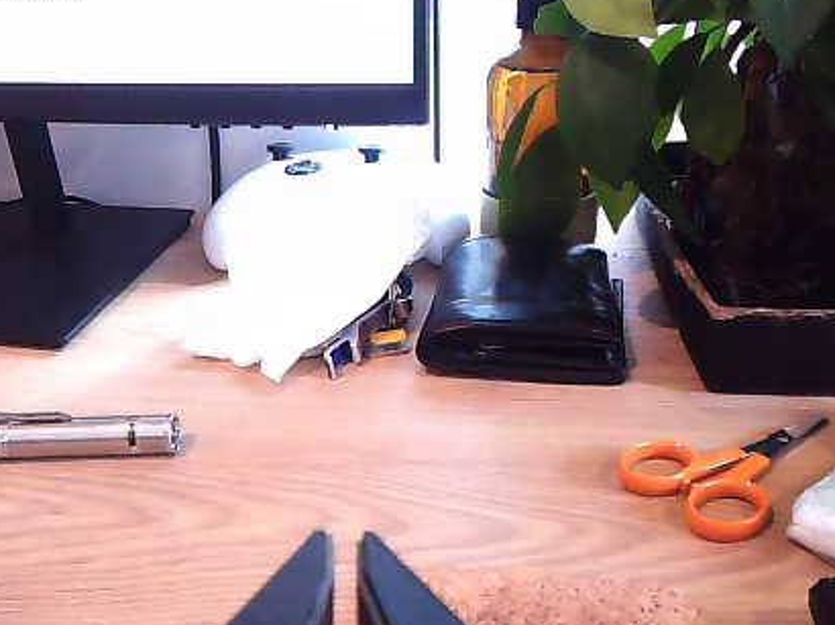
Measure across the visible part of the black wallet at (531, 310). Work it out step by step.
True size ≈ 8.9 cm
Endpoints: (431, 302), (622, 318)
Apparent size = √((622 − 431)² + (318 − 302)²) = 192 px
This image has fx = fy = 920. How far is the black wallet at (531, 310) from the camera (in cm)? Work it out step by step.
Depth = focal length × true size / apparent size = 920 × 8.9 / 192 = 42.6 cm
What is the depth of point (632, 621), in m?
0.290
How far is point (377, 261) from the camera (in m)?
0.454
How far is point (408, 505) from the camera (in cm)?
35.4
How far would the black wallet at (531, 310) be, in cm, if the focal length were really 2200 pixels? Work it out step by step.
Depth = focal length × true size / apparent size = 2200 × 8.9 / 192 = 102.0 cm
